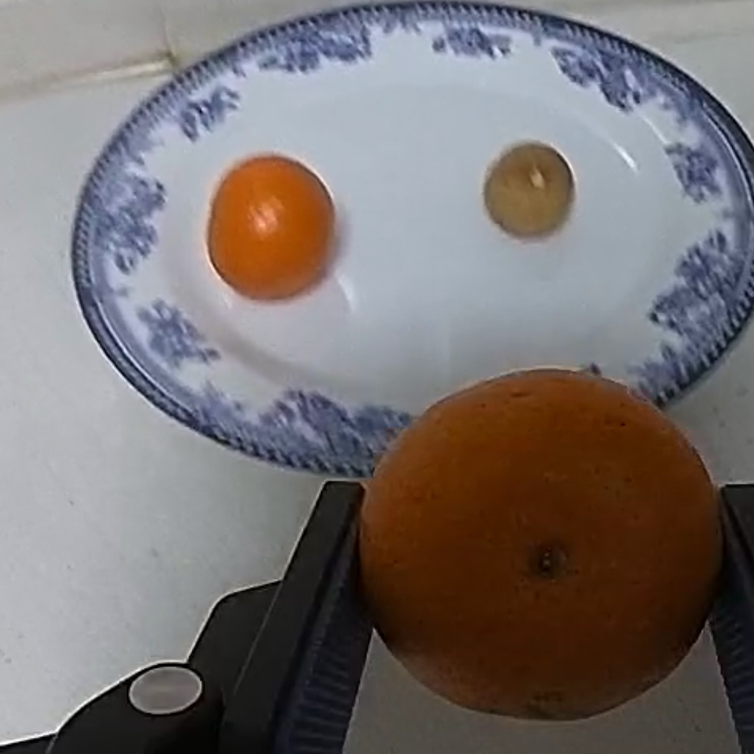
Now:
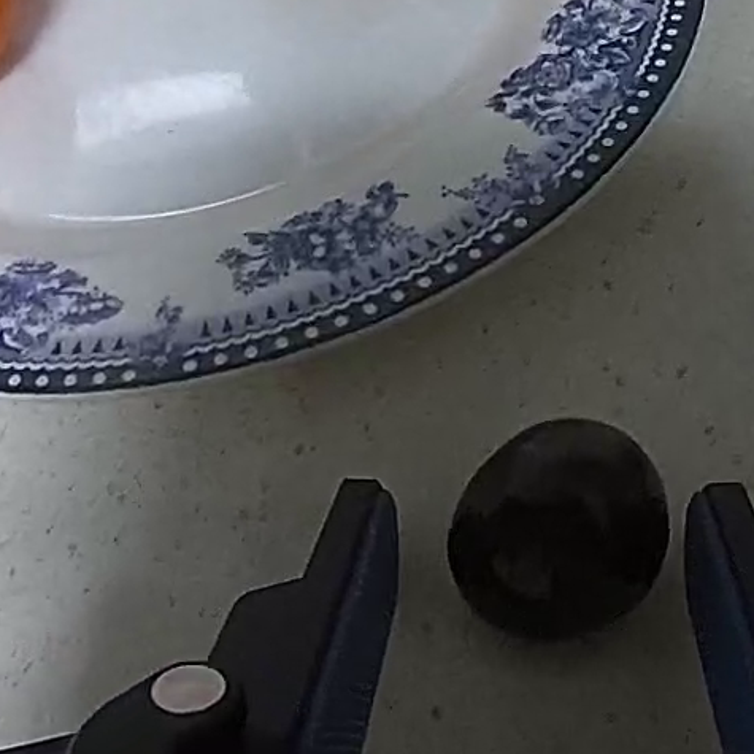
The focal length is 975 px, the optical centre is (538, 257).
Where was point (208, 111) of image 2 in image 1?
[468, 318]
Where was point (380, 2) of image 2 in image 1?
[570, 250]
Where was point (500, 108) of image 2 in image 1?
[655, 320]
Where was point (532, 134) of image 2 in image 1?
[676, 336]
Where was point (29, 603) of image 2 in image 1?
hidden
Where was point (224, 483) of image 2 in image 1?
hidden
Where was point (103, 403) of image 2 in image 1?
hidden
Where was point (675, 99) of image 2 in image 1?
out of view
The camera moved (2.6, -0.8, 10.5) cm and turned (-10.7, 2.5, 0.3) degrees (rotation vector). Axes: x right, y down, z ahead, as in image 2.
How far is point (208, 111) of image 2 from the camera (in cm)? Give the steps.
In image 1: (468, 318)
Lens distortion: too large to triangulate
Depth by eye ≈ 16.3 cm
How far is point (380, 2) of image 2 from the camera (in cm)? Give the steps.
In image 1: (570, 250)
Lens distortion: too large to triangulate
Depth by eye ≈ 18.3 cm
